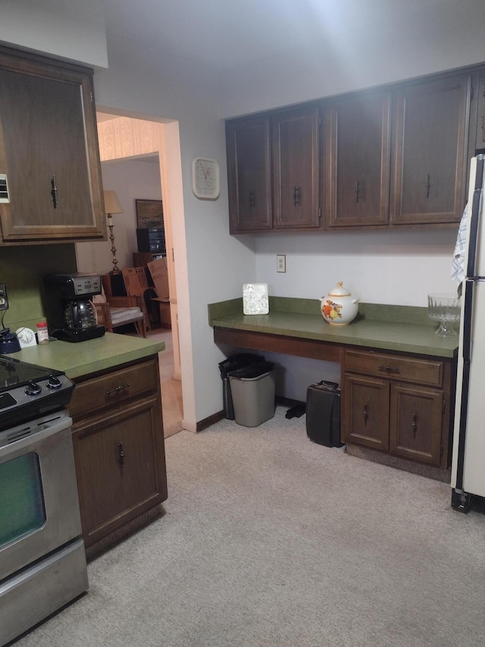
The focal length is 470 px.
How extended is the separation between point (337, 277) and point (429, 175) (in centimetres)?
99

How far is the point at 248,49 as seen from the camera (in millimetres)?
2908

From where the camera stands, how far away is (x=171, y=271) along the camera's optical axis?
4195 millimetres

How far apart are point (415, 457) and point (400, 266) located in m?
1.19

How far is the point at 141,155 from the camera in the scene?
425 centimetres

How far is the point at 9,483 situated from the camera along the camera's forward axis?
1.65m

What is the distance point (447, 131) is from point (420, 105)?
221mm

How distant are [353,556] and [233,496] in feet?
2.42

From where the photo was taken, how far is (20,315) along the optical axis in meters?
2.37

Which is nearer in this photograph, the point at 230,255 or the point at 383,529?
the point at 383,529

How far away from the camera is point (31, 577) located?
5.62ft

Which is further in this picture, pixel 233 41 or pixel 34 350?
pixel 233 41

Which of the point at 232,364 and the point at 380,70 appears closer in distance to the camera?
the point at 380,70

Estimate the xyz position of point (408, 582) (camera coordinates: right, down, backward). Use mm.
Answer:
(675, 1054, -1933)

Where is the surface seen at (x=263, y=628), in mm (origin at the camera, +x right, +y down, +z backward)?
(76, 1113, -1731)

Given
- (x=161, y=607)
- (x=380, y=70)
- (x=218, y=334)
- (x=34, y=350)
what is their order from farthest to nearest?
(x=218, y=334) > (x=380, y=70) > (x=34, y=350) > (x=161, y=607)

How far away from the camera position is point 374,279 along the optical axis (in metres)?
3.19

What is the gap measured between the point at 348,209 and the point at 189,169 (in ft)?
3.48

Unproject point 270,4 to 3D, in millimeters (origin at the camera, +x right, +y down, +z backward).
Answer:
(135, -1552, -2305)

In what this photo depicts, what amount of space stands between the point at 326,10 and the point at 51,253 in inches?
74.1

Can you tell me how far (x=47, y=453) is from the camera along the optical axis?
172cm

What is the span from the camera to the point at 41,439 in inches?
66.4

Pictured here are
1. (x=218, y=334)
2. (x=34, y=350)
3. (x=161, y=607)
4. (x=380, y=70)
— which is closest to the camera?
(x=161, y=607)
